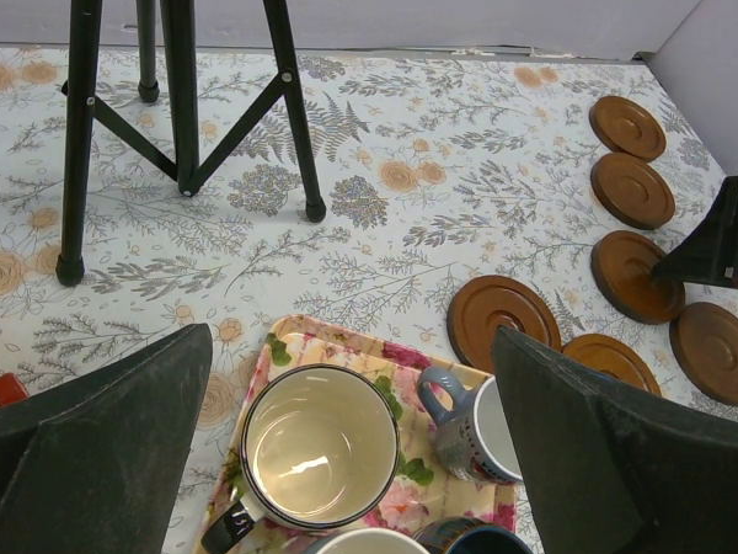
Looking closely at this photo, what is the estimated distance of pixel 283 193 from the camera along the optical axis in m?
0.450

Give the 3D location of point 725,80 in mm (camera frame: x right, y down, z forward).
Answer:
(520, -287, 711)

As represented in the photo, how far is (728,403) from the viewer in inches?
18.91

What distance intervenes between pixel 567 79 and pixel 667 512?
2.384 feet

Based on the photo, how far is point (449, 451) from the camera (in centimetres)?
33.6

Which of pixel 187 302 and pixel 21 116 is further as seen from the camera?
pixel 21 116

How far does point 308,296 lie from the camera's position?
40.8cm

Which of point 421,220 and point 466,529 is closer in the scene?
point 466,529

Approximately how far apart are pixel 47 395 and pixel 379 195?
0.414 m

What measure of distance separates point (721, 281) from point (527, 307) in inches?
7.10

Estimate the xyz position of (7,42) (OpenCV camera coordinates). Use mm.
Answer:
(-350, -227, 454)

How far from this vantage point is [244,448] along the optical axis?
0.839ft

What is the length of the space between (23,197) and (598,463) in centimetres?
44.1

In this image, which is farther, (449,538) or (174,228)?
(174,228)

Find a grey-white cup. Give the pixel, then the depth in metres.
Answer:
(480,429), 0.299 metres

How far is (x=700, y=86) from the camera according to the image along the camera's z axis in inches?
29.21

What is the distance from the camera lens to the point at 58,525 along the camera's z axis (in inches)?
2.86

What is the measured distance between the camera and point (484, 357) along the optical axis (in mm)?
421
